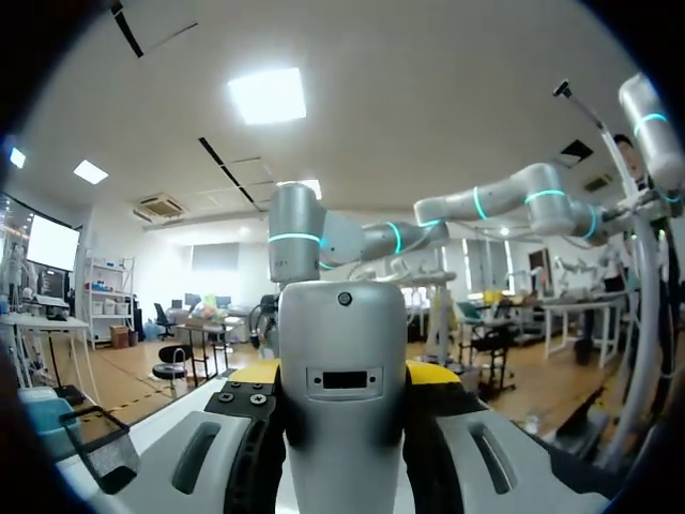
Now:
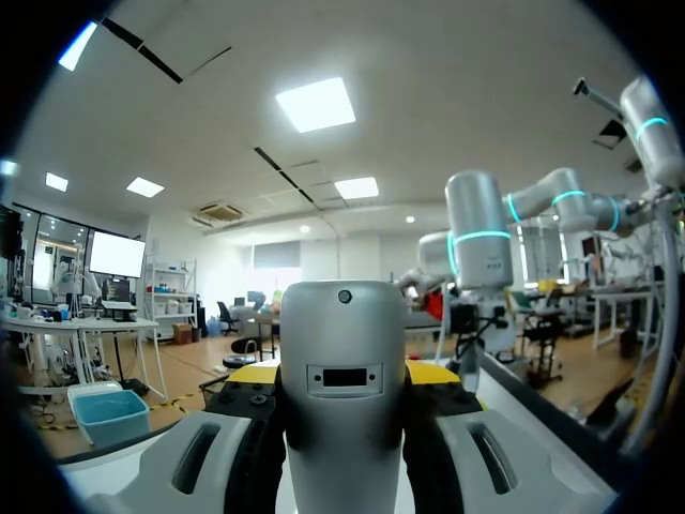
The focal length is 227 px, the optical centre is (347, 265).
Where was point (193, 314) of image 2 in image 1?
[129, 315]
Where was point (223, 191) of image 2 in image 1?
[164, 183]
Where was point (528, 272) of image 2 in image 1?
[472, 283]
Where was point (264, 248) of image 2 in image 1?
[203, 249]
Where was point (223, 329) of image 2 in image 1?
[160, 333]
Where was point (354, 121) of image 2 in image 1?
[305, 117]
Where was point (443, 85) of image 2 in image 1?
[405, 87]
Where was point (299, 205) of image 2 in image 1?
[239, 204]
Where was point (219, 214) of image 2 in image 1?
[159, 209]
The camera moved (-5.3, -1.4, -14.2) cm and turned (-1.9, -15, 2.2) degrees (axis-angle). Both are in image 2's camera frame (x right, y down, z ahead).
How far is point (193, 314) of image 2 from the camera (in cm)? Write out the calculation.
Same point in image 1: (129, 315)
Lens distortion: too large to triangulate
Depth ≈ 392.5 cm
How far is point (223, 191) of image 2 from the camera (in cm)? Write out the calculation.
Same point in image 1: (164, 183)
Lens distortion: too large to triangulate
Depth ≈ 306.9 cm
